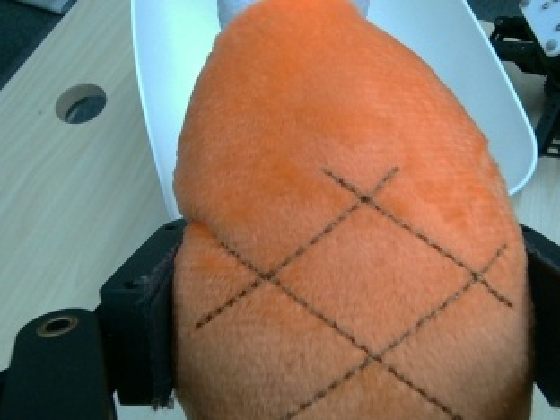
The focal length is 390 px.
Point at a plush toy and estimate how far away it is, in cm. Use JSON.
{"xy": [352, 309], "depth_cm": 6.2}
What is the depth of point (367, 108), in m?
0.069
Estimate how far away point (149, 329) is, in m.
0.067
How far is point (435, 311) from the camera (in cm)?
6.4
